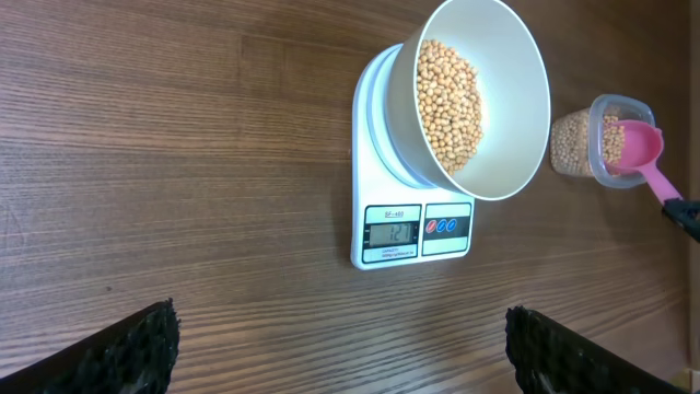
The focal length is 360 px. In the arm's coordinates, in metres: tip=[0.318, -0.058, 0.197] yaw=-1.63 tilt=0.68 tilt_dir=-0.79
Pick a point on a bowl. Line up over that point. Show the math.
Bowl: pixel (477, 26)
Spot straight below the gripper: (222, 246)
Offset right in the picture ~ 0.201 m
Offset up in the picture ~ 0.196 m
Picture right, in the arm's axes = (cos(yaw), sin(yaw)) = (cos(-1.63), sin(-1.63)) = (-0.059, -0.998)
Picture up, in the arm's axes = (-sin(yaw), cos(yaw)) = (0.998, -0.059)
Move = offset right * picture right + offset up * picture up = 0.201 * (-0.059, -0.998) + 0.196 * (0.998, -0.059) = (0.184, -0.212) m
New position = tip + move = (0.318, -0.058) + (0.184, -0.212) = (0.502, -0.270) m
Distance to move = sqrt(0.184**2 + (-0.212)**2) = 0.281 m
Lined up to begin with (within 0.02 m)? 0.281 >= 0.02, so no
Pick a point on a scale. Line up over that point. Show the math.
Scale: pixel (411, 217)
Spot straight below the gripper: (222, 246)
Offset right in the picture ~ 0.176 m
Offset up in the picture ~ 0.024 m
Picture right, in the arm's axes = (cos(yaw), sin(yaw)) = (cos(-1.63), sin(-1.63)) = (-0.059, -0.998)
Picture up, in the arm's axes = (-sin(yaw), cos(yaw)) = (0.998, -0.059)
Move = offset right * picture right + offset up * picture up = 0.176 * (-0.059, -0.998) + 0.024 * (0.998, -0.059) = (0.014, -0.177) m
New position = tip + move = (0.318, -0.058) + (0.014, -0.177) = (0.332, -0.235) m
Distance to move = sqrt(0.014**2 + (-0.177)**2) = 0.178 m
Lined up to begin with (within 0.02 m)? 0.178 >= 0.02, so no
